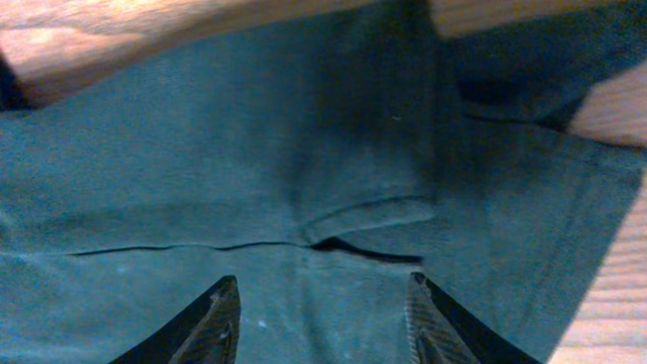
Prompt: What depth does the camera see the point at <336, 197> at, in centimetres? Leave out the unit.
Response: 14.6

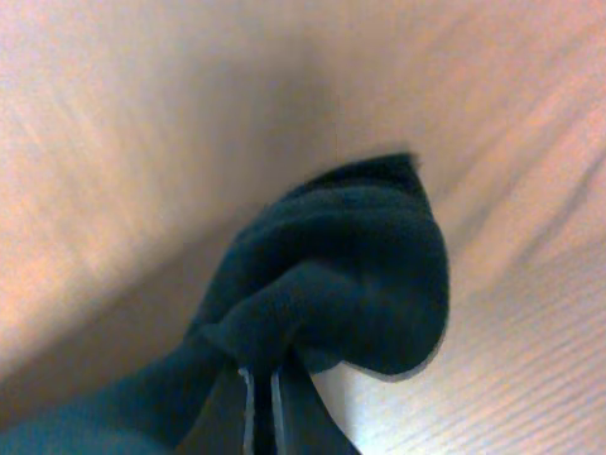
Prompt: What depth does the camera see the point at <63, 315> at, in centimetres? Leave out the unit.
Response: 18.8

